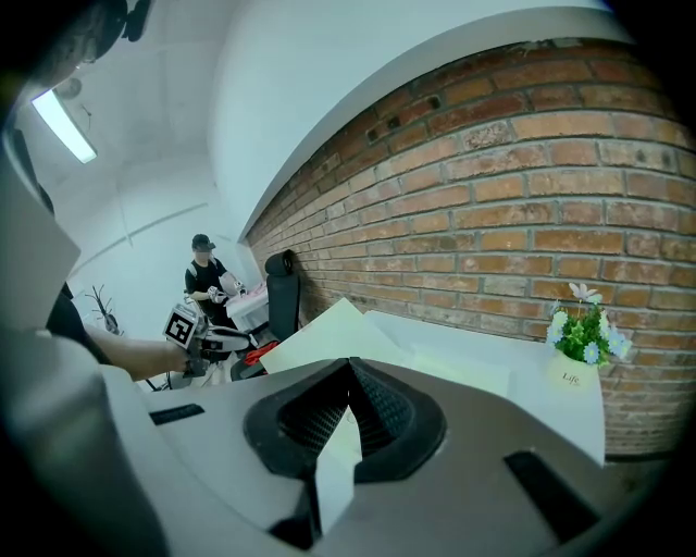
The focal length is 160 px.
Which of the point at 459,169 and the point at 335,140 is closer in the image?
the point at 459,169

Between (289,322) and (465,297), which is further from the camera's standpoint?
(289,322)

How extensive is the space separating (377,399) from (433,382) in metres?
0.030

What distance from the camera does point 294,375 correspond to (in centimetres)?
8.1

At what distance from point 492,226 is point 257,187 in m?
1.029

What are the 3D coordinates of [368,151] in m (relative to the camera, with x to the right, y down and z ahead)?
(0.057, -0.391, 0.434)

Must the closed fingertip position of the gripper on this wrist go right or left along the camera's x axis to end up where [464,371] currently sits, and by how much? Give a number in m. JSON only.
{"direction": "right", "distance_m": 0.292}

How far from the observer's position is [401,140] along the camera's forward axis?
0.354m

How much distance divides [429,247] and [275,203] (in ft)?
3.335

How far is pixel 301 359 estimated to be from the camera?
40.1cm

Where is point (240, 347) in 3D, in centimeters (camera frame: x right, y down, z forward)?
(-25.6, 16.2, 33.2)

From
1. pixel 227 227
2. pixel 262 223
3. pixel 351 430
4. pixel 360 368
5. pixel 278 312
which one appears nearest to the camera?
pixel 360 368

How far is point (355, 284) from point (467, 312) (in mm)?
472

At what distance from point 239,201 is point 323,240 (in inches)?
37.33

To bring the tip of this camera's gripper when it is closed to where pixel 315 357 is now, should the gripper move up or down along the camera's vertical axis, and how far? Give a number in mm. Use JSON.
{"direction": "down", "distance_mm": 156}

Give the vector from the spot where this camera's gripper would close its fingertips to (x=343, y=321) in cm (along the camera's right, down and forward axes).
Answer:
(-1.3, 7.7, 39.0)

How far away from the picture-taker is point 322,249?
836 mm

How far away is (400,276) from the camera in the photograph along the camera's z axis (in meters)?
0.559

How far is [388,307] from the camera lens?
2.185ft

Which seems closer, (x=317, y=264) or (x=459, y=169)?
(x=459, y=169)

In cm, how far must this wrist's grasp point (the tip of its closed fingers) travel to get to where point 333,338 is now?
37.1

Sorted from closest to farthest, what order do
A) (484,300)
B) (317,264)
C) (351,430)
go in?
(351,430), (484,300), (317,264)

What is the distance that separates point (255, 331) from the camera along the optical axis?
2411 mm

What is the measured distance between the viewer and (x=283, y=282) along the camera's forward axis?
1098mm

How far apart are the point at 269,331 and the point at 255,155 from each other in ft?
8.073

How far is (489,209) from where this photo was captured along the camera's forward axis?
0.291 m

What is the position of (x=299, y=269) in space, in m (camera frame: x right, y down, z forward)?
(-0.358, -0.069, 1.152)
